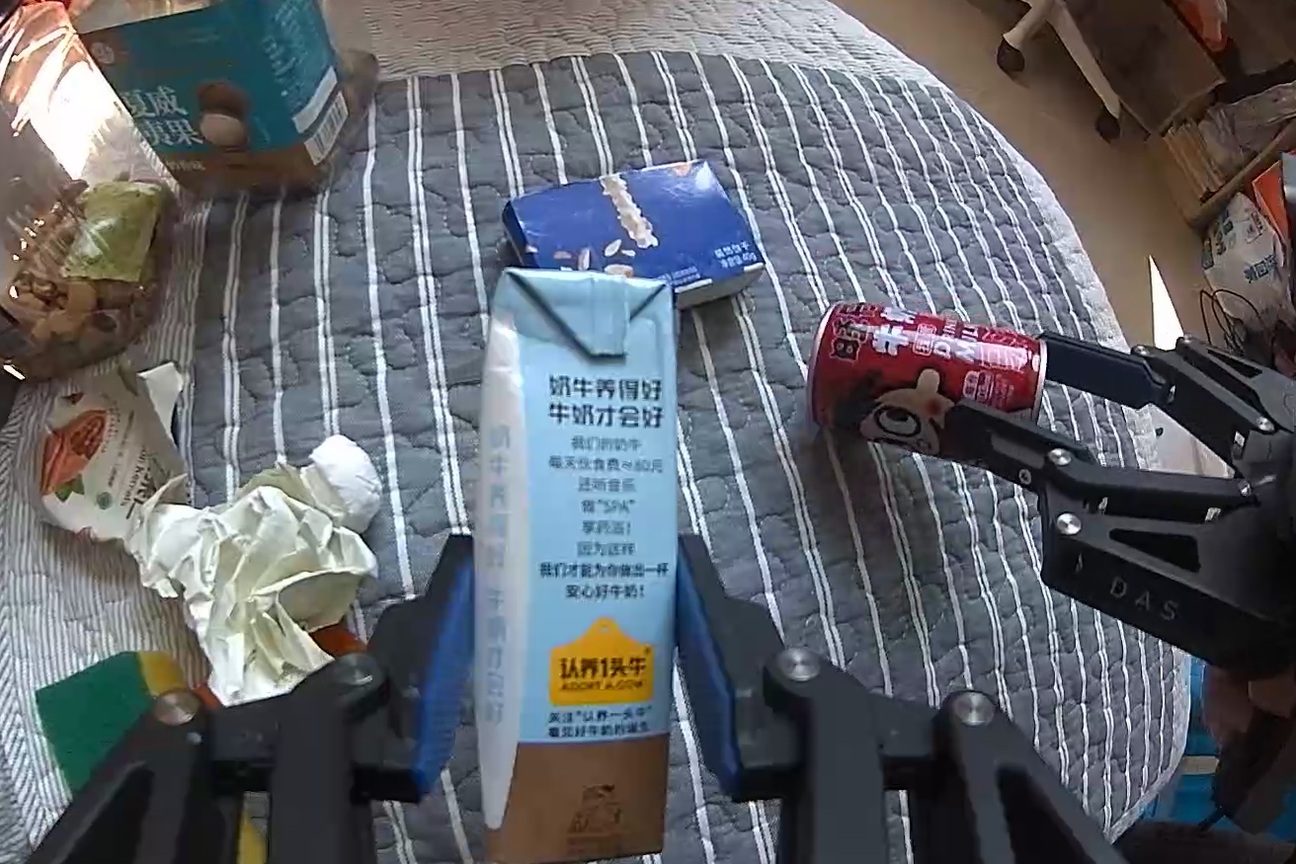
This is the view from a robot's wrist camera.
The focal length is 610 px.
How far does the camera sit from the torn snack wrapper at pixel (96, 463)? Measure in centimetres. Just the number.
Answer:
18.4
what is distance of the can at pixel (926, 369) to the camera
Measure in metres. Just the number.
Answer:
0.186
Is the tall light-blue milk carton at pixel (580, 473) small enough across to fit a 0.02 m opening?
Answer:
no
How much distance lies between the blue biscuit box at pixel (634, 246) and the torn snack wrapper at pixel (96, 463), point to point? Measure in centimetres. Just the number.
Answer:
23.0
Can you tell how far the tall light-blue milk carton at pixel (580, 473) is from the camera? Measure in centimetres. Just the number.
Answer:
11.0
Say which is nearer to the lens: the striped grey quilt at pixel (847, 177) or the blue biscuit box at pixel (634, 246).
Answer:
blue biscuit box
